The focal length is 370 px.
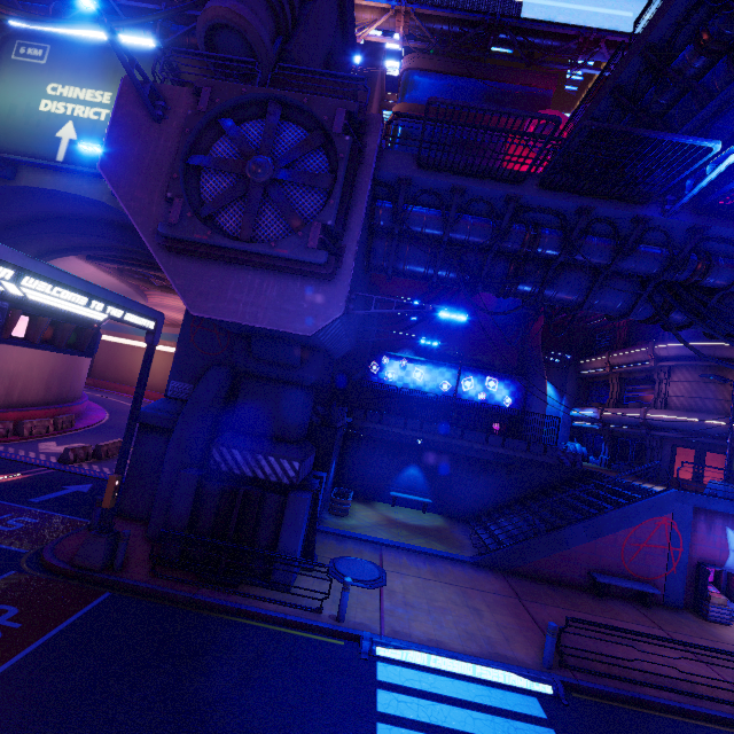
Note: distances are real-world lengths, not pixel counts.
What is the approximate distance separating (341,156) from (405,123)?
2916 cm

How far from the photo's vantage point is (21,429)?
852 inches

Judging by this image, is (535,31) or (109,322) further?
(109,322)

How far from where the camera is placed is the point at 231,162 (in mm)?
8883

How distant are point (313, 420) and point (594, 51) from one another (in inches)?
1593

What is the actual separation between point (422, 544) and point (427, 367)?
15.2 m

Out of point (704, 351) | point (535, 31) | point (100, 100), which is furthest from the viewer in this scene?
point (535, 31)

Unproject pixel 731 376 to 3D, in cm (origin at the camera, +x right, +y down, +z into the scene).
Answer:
(2201, 59, 2219)

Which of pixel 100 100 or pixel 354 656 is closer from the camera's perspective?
pixel 354 656

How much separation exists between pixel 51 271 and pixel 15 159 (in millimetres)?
12651

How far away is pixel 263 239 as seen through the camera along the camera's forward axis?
9039 millimetres

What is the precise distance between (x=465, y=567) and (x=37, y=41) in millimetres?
28035

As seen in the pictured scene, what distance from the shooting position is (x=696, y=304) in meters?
11.2

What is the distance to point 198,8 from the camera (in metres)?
19.1

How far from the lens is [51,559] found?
9.99m

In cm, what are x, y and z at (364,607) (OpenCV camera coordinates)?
(-8, 695, 1061)

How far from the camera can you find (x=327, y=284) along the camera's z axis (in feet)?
30.7

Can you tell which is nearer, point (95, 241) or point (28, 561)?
point (28, 561)

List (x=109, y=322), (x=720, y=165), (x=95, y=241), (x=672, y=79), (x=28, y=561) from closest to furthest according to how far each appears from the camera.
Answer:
1. (x=720, y=165)
2. (x=28, y=561)
3. (x=672, y=79)
4. (x=95, y=241)
5. (x=109, y=322)

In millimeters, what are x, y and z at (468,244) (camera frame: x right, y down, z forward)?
(3170, -3814, 11461)

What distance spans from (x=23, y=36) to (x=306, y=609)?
24.6 m

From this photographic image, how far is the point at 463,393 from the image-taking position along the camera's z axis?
28812 mm

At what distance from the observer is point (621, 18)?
100 feet
